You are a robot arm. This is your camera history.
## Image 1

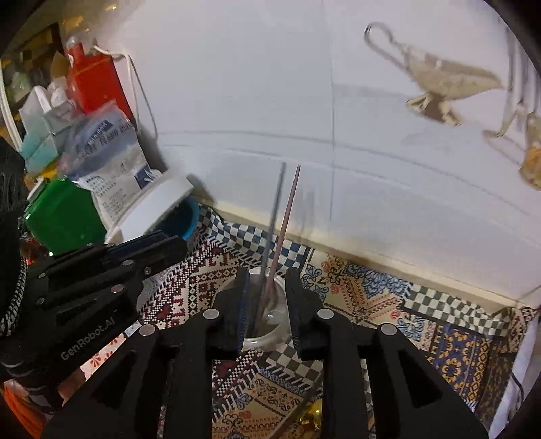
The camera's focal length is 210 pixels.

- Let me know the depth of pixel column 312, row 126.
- about 202 mm
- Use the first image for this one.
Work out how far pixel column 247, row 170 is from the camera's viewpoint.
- about 307 mm
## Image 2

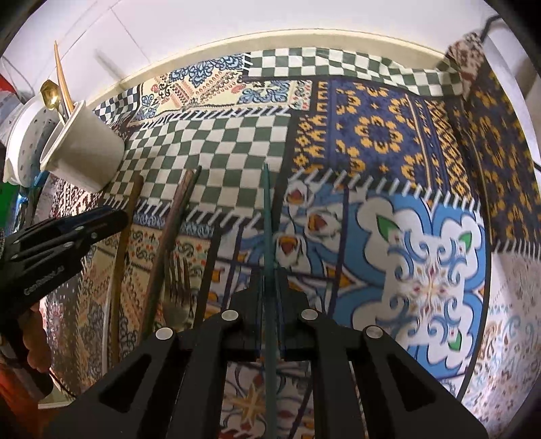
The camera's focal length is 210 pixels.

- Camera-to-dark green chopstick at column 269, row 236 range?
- about 131 mm
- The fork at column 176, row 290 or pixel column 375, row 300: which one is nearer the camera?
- pixel column 375, row 300
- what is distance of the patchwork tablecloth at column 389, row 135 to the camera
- about 139 mm
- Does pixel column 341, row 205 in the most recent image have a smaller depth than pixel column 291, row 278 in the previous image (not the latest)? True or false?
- false
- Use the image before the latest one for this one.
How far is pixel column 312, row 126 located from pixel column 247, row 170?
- about 133 mm
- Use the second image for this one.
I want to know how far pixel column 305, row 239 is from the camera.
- about 129 mm
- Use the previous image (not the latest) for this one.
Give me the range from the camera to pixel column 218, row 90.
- about 223 mm
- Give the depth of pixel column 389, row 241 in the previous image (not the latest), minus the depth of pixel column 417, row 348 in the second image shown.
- 160 mm
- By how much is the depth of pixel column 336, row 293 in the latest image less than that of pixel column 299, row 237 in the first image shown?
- 220 mm
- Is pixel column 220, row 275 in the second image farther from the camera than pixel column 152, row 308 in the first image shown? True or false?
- false
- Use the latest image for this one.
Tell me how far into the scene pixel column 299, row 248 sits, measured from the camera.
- about 129 mm
